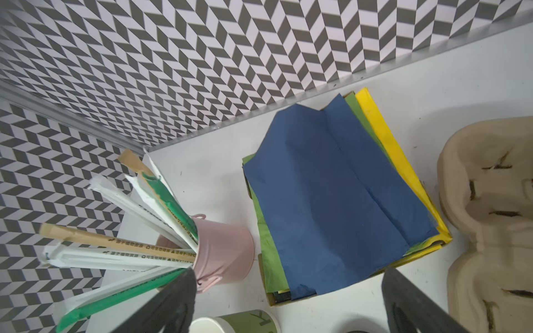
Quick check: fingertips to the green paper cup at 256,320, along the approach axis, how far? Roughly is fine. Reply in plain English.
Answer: I'd say 7 cm.
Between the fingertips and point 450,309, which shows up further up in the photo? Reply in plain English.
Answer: The fingertips are further up in the photo.
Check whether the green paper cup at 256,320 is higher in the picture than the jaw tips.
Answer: No.
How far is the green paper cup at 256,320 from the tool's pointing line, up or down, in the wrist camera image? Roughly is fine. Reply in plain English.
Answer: 17 cm down in the tool frame.
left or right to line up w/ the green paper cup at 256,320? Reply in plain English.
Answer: left
